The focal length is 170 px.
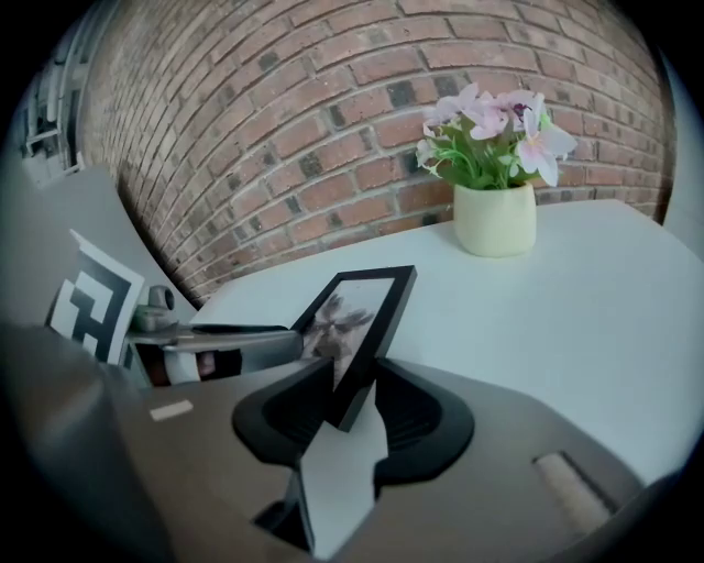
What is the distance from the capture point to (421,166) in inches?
9.37

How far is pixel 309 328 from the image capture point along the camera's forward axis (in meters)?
0.163

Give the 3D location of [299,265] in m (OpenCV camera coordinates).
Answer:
(-0.116, -0.026, 0.344)

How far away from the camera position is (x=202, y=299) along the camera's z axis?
0.644 metres

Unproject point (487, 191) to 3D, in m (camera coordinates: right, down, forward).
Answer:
(0.135, -0.087, 0.130)

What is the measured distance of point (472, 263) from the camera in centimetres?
16.9

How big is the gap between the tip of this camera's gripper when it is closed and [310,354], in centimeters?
5.4

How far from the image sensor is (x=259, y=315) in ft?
0.831

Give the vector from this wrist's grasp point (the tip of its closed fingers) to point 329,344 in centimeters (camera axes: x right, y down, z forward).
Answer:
(-1.6, 0.8, 3.8)

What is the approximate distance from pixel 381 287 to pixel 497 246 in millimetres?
141

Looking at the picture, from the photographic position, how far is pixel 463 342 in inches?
4.41

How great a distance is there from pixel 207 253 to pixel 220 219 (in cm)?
17.6

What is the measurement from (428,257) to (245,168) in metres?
0.389

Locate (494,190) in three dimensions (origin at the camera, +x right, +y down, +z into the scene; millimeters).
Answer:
(139, -87, 125)

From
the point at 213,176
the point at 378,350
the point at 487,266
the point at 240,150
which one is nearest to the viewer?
the point at 378,350

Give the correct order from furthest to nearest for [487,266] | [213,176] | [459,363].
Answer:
[213,176] > [487,266] > [459,363]

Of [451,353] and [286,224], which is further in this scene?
[286,224]

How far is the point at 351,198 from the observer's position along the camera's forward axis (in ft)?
0.968

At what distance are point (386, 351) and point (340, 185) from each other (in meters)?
0.282

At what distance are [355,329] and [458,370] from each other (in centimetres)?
8.9

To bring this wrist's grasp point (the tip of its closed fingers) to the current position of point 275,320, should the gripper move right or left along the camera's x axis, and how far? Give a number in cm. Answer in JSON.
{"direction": "left", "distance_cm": 10.8}

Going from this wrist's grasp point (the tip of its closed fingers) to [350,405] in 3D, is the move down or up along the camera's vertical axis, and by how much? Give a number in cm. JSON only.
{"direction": "down", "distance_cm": 3.4}

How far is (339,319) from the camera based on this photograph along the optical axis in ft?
0.511

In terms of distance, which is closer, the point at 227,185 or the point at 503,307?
the point at 503,307

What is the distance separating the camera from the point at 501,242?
145mm

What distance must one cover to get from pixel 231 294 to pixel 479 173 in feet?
1.784

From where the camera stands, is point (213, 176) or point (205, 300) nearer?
point (213, 176)
